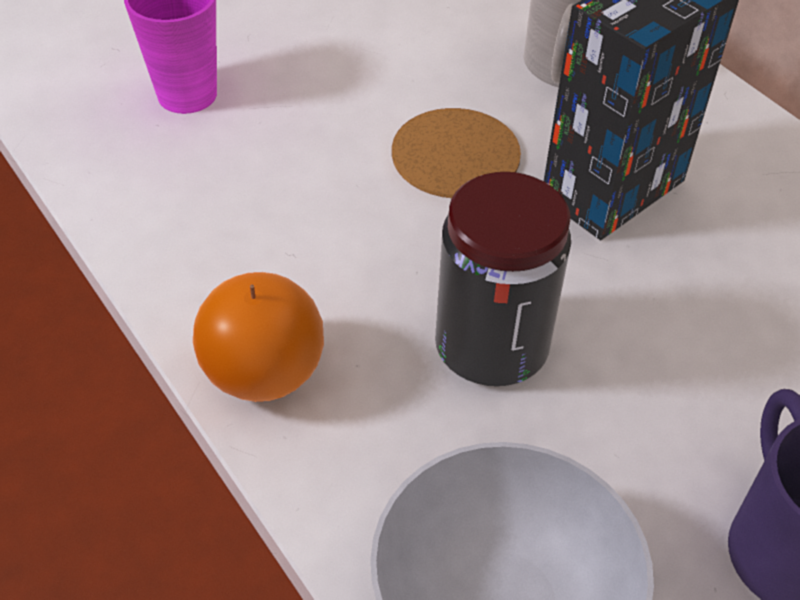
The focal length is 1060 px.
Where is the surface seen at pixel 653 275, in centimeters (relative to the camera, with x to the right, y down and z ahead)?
(17.6, -1.7, 73.7)

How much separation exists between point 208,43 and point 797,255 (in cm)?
45.8

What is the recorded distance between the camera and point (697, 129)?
0.756 metres

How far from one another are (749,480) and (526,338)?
158mm

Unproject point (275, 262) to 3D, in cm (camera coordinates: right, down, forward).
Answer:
(-8.7, -2.6, 73.9)

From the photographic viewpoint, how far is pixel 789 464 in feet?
1.938

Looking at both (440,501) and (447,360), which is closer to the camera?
(440,501)

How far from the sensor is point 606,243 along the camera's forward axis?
29.76 inches

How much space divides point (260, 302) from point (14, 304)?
1.191 metres

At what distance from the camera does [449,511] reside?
595mm

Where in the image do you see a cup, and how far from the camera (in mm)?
(178, 50), 786 mm

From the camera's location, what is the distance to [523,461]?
1.941 feet

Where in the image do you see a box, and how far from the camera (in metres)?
(632, 103), 0.661 metres

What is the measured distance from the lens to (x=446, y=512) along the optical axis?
594 millimetres

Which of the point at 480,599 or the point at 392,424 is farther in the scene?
the point at 392,424

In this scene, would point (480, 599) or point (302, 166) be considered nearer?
point (480, 599)

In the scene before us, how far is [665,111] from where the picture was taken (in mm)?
701

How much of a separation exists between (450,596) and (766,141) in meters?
0.461

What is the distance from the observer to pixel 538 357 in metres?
0.660
